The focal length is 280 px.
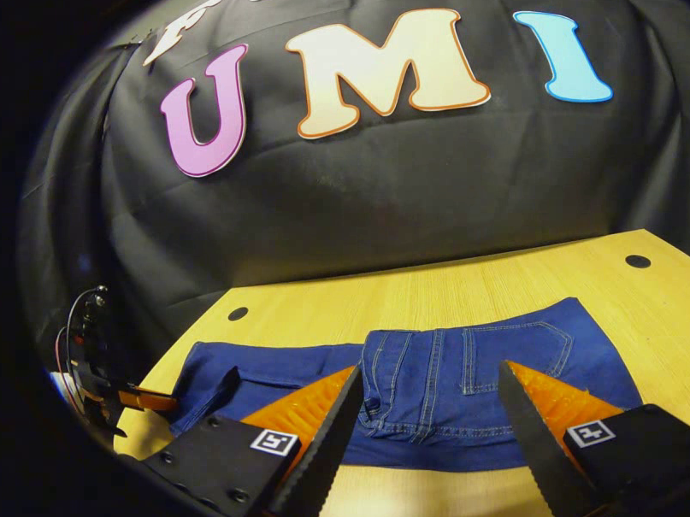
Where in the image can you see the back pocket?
(516, 358)

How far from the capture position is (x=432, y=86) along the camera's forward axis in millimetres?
394

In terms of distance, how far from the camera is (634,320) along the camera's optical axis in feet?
0.678

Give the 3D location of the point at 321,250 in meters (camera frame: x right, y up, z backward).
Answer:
(-0.054, 0.019, -0.624)

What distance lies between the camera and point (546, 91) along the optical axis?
0.326 m

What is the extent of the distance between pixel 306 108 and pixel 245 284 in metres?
0.536

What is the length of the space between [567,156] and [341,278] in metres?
0.598

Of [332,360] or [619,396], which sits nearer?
[619,396]

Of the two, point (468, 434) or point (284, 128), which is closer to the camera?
point (468, 434)

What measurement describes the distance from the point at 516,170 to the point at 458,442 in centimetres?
52.0

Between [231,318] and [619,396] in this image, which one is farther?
[231,318]

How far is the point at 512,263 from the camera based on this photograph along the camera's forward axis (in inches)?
18.89

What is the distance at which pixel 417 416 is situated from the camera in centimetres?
22.0

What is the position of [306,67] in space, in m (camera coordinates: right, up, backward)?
(-0.115, 0.419, -0.417)

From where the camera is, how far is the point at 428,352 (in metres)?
0.298

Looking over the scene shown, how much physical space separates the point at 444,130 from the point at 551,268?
0.371 metres

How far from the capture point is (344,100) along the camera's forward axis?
17.32 inches

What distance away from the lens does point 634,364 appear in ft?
0.516
